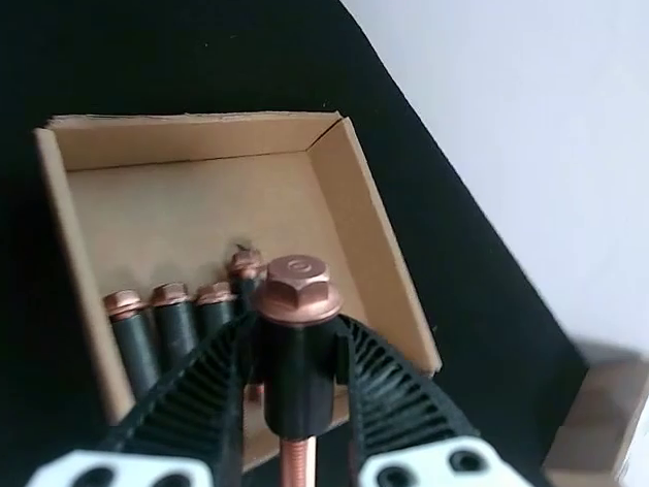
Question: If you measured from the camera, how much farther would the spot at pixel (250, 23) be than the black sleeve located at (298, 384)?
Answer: by 19.6 cm

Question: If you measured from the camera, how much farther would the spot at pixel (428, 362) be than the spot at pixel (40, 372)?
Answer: by 6.4 cm

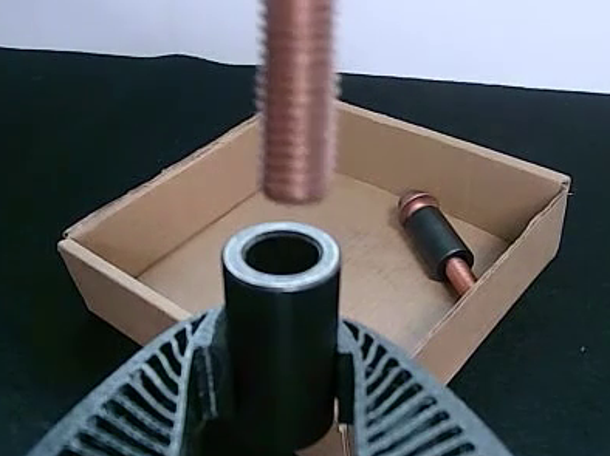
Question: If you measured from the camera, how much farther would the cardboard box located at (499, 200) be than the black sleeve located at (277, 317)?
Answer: by 25.5 cm

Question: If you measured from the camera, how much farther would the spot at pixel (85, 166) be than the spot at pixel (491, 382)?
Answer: by 13.7 cm

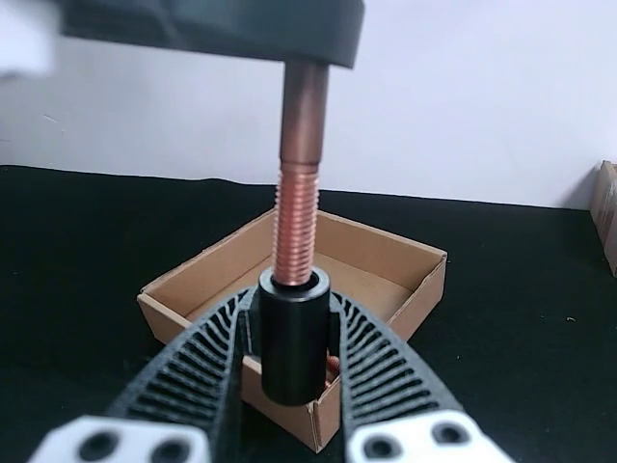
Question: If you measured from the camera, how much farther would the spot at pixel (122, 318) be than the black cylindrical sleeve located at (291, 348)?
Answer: by 22.7 cm

